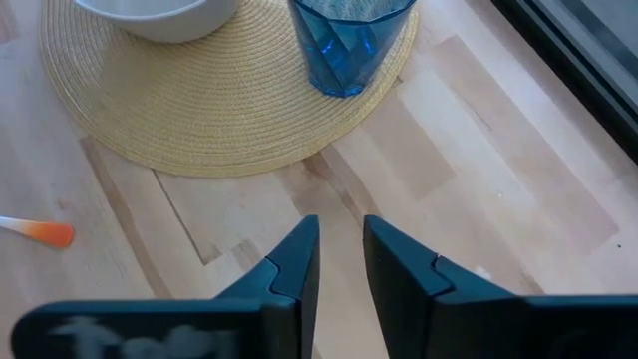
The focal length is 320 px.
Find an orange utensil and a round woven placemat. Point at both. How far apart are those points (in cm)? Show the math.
Orange utensil: at (52, 233), depth ~ 26.5 cm
Round woven placemat: at (206, 108), depth ~ 29.0 cm
Gap in the image plane ~ 16.2 cm
Depth gap = 29.0 - 26.5 = 2.5 cm
Total distance = sqrt(gap in the image plane**2 + depth gap**2) = sqrt(16.2**2 + 2.5**2) = 16.4 cm
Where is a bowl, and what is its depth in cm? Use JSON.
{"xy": [173, 21], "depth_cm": 24.6}
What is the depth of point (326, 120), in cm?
28.8
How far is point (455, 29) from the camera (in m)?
0.313
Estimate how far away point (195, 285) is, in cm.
25.7
